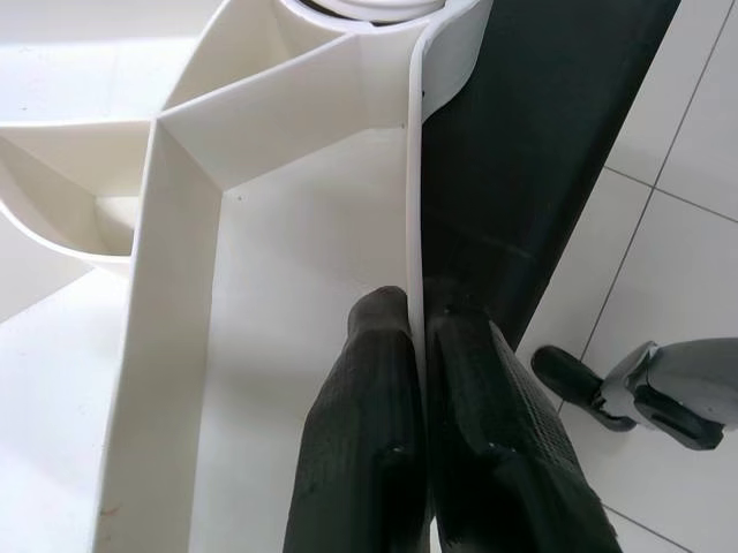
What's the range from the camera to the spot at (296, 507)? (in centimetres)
6.0 cm

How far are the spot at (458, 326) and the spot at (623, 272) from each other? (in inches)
33.9 in

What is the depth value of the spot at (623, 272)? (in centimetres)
82.1 cm

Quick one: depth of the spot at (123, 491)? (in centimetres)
9.7 cm

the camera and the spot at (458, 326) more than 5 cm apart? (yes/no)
yes

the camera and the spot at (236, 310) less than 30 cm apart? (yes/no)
yes

